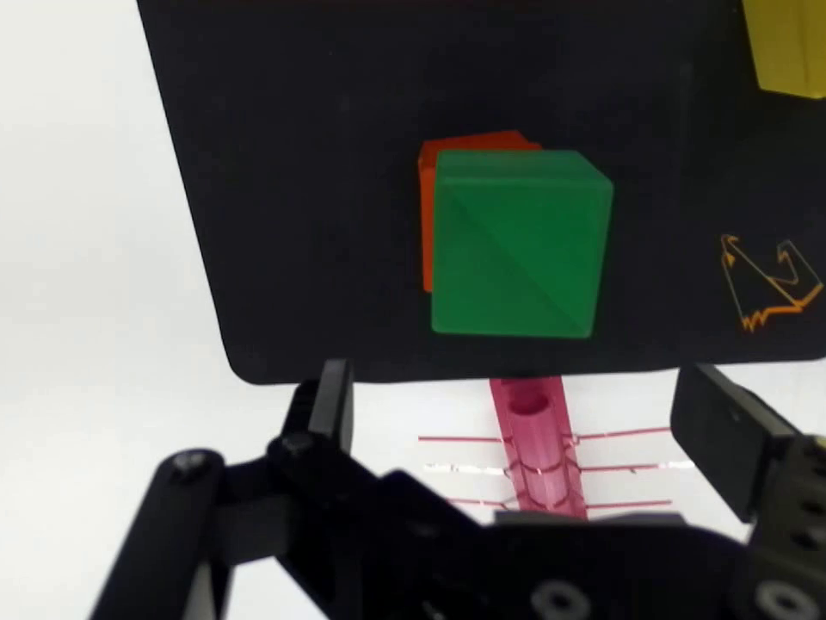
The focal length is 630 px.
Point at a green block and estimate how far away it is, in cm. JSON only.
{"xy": [520, 199], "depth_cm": 17.7}
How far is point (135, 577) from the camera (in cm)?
8.5
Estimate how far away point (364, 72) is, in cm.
31.9
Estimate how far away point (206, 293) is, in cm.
38.7
